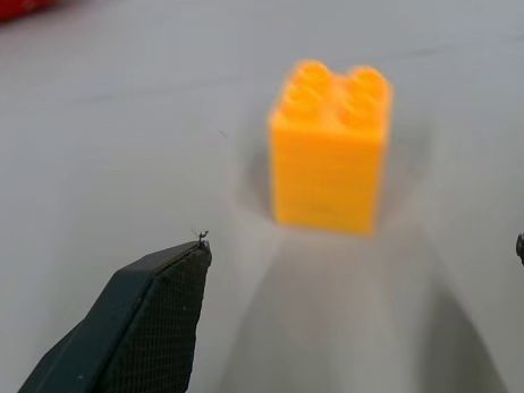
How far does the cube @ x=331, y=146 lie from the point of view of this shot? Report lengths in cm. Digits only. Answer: 12
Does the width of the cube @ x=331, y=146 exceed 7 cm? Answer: No
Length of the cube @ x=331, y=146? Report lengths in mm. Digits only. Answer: 49
